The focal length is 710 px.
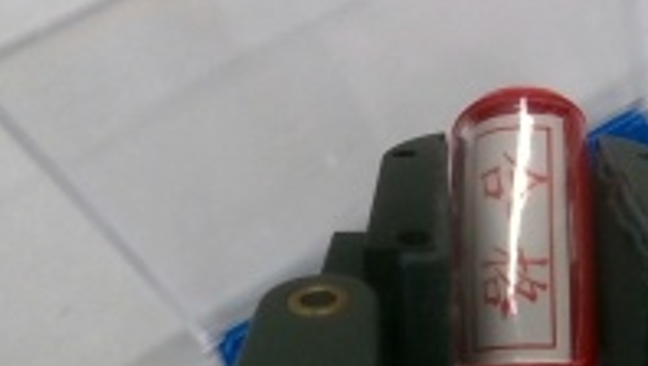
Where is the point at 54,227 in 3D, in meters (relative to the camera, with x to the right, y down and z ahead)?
(-0.082, 0.015, 0.243)

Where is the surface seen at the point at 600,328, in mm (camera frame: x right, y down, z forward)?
(40, 21, 97)

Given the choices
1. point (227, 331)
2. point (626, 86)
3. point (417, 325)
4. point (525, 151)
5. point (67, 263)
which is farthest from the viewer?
point (67, 263)

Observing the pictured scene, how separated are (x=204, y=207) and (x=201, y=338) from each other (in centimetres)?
4.2

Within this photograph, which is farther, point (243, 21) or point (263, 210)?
point (243, 21)

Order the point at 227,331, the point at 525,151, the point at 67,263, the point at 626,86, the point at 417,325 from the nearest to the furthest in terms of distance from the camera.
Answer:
the point at 417,325 < the point at 525,151 < the point at 227,331 < the point at 626,86 < the point at 67,263

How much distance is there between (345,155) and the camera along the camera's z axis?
0.742 ft

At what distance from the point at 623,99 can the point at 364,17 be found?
92mm

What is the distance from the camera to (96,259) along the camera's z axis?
0.23 metres

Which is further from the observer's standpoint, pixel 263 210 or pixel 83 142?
pixel 83 142

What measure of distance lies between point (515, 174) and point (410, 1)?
15.6 cm

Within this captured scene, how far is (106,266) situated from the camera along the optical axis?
23.0cm

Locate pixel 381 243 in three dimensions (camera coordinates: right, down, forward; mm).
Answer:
(7, 7, 86)

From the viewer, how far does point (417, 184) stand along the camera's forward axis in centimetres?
9.9

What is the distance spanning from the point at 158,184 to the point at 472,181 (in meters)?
0.15

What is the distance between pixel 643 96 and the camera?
0.21 m

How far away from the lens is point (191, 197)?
23.3 cm

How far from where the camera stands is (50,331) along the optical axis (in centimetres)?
22.5

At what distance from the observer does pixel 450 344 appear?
0.277ft

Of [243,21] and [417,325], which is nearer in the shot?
[417,325]

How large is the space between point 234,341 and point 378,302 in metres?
0.11

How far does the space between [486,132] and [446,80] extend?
0.12 m

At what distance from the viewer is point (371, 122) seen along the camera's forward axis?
0.23 meters
